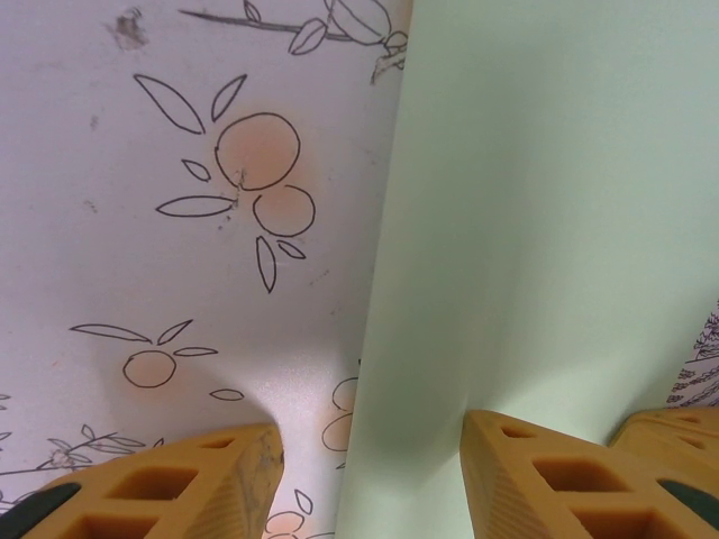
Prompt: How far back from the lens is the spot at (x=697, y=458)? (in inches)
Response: 3.9 in.

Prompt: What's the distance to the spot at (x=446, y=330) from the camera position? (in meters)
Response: 0.089 m.

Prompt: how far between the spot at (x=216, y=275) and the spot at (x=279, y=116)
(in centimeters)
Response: 2.7 cm.

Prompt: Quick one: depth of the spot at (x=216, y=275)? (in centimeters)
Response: 7.2 cm.

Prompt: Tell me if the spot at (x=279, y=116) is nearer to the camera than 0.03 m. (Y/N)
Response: N.

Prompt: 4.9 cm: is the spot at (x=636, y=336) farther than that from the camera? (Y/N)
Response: Y.

